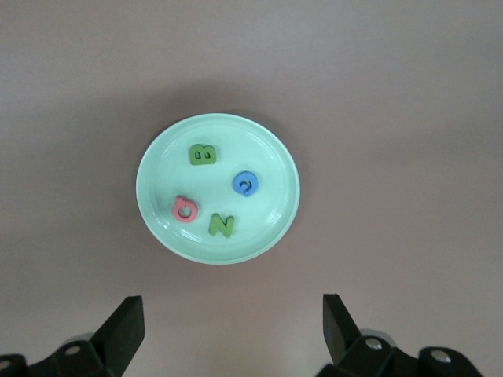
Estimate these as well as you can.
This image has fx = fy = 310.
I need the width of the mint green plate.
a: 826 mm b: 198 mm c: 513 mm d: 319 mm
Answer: b
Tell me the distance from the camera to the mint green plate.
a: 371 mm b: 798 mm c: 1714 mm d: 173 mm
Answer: a
